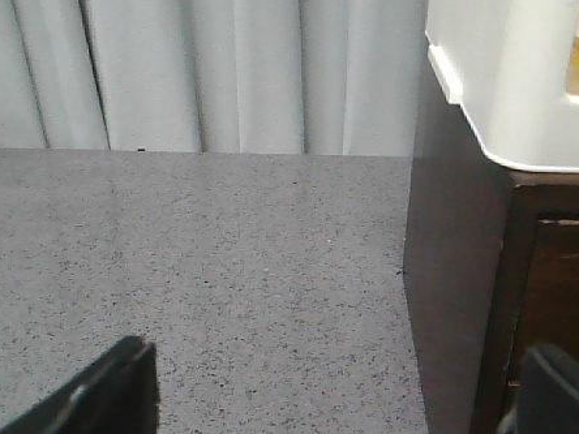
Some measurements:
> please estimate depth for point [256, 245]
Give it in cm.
I'd say 59.5 cm.
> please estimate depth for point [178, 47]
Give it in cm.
I'd say 70.8 cm.
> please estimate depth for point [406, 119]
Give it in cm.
I'd say 74.0 cm.
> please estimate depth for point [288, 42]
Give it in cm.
I'd say 69.2 cm.
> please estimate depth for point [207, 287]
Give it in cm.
I'd say 53.9 cm.
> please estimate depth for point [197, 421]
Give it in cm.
I'd say 41.2 cm.
